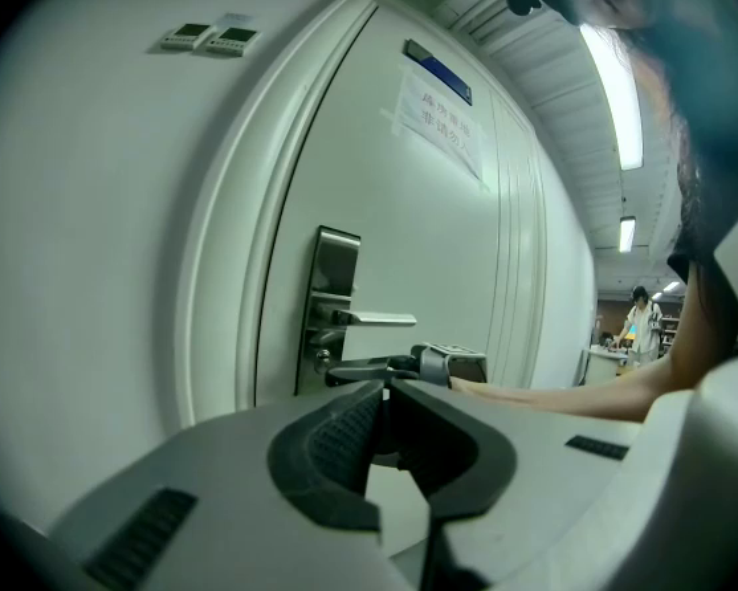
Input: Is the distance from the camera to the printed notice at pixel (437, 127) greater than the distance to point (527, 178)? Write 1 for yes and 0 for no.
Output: 0
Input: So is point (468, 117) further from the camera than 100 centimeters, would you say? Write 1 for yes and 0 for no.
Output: 0
